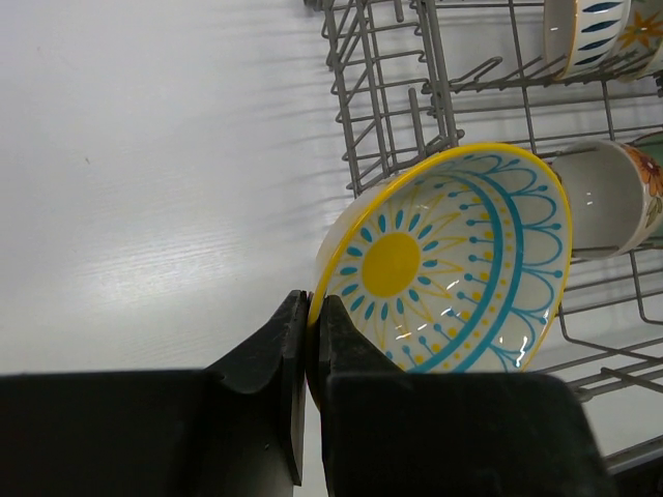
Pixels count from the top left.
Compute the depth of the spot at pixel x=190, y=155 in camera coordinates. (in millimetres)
408 millimetres
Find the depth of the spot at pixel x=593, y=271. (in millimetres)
482 millimetres
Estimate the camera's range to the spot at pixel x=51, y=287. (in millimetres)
379 millimetres
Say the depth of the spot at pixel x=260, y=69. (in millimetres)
425 millimetres
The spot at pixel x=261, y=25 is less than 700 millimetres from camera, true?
yes
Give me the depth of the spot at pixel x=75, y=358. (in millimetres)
380 millimetres
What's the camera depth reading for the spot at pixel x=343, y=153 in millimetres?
440 millimetres
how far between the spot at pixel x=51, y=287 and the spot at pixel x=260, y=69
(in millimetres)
299 millimetres
